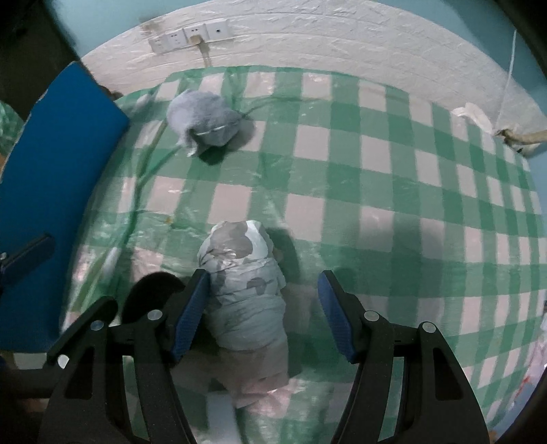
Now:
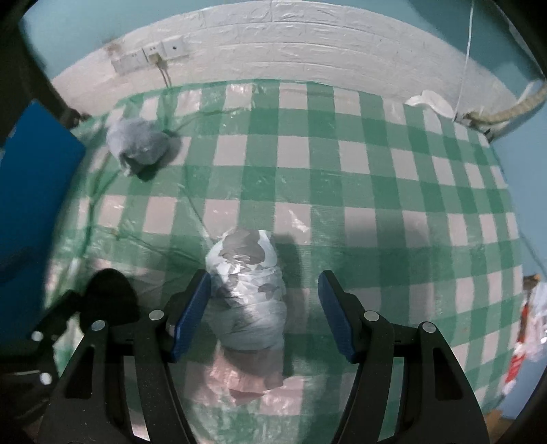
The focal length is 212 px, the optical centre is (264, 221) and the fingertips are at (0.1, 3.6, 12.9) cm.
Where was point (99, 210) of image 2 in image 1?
[149, 193]
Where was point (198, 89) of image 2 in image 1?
[270, 72]
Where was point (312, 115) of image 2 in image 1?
[390, 119]
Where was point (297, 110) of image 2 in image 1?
[375, 111]
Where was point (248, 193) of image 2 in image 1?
[334, 192]
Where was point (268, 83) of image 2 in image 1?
[345, 78]
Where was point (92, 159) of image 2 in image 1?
[140, 134]
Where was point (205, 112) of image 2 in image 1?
[281, 97]
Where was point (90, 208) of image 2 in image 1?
[136, 189]
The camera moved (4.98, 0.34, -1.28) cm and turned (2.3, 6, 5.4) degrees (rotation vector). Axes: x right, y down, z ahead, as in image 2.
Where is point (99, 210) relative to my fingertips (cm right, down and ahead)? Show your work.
Same point in image 1: (149, 193)
Lens distortion: too large to triangulate
Depth by eye: about 17.0 cm
Right of the camera: about -17.2 cm
Down from the camera: about -1.1 cm
From the fingertips = (right, down, depth) - fingertips = (-17.2, -1.1, 17.0) - (0.1, 3.6, 12.9) = (-17.3, -4.7, 4.1) cm
Between the fingers? no
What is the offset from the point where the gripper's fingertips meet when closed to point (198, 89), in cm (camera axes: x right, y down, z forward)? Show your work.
Same point in image 1: (270, 72)
Lens distortion: too large to triangulate
Depth by eye: about 20.6 cm
Right of the camera: about -7.9 cm
Down from the camera: about -15.5 cm
From the fingertips = (right, down, depth) - fingertips = (-7.9, -15.5, 20.6) - (0.1, 3.6, 12.9) = (-8.0, -19.1, 7.7) cm
Between the fingers? no
